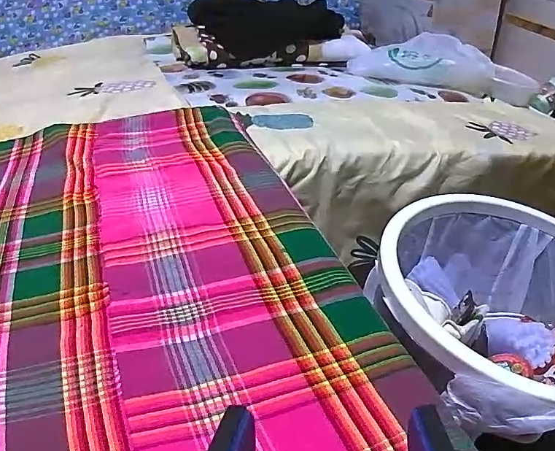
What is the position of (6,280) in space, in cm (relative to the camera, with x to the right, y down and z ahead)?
(-19.1, 3.0, 27.2)

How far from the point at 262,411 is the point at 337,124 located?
2.062 ft

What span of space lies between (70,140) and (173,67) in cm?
70.8

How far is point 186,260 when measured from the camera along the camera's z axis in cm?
29.7

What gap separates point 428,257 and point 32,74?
1138 mm

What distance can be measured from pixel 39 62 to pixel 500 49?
4.724ft

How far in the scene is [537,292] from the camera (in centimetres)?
39.0

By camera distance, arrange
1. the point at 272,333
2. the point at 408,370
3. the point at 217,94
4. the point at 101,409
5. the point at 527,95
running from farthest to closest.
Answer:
the point at 527,95
the point at 217,94
the point at 272,333
the point at 408,370
the point at 101,409

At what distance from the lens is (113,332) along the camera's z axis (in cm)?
23.8

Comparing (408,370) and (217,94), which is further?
(217,94)

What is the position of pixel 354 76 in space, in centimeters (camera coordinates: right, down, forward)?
(18.0, -37.5, 107.0)

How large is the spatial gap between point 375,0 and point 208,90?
0.81 metres

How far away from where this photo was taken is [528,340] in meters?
0.28

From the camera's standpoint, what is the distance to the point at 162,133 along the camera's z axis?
48.0cm

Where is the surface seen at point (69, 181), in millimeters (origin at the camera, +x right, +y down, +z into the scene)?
(-194, -47, 387)

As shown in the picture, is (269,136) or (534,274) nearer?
(534,274)

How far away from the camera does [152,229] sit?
32.4 centimetres

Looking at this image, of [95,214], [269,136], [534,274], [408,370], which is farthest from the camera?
[269,136]

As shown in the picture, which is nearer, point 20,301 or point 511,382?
point 511,382

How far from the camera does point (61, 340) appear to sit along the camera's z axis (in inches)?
9.12

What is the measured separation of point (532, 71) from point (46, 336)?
1.45 m

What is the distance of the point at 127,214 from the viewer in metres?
0.34

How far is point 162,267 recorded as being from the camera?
29.1 centimetres
